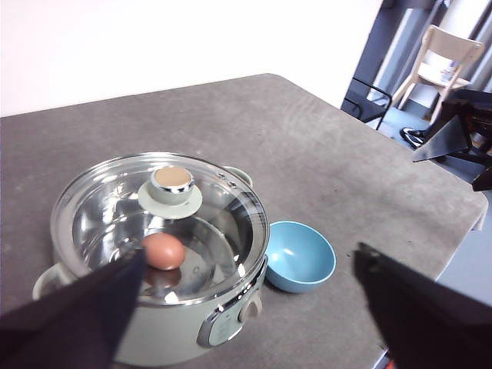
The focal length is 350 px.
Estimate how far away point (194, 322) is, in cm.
34.8
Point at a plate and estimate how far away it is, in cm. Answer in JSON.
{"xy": [299, 256], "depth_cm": 56.1}
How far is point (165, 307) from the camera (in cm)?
32.5
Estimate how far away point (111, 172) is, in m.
0.45
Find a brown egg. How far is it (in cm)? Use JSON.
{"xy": [162, 251], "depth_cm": 43.8}
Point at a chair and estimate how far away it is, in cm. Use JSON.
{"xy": [446, 58], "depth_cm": 261.8}
